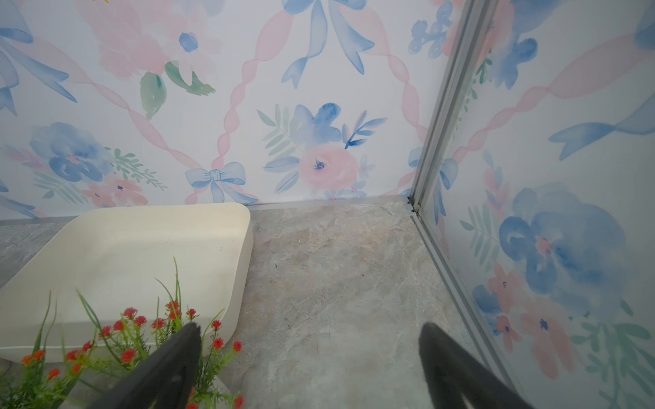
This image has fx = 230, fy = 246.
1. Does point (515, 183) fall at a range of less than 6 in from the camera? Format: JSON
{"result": false}
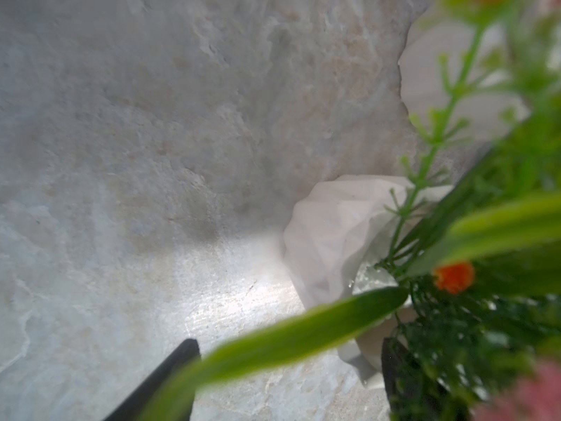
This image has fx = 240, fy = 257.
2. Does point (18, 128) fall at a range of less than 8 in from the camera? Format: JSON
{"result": true}
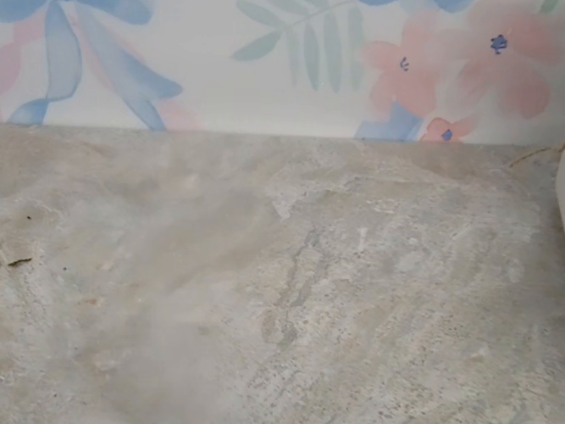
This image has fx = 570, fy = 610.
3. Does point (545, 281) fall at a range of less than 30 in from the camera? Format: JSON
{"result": true}
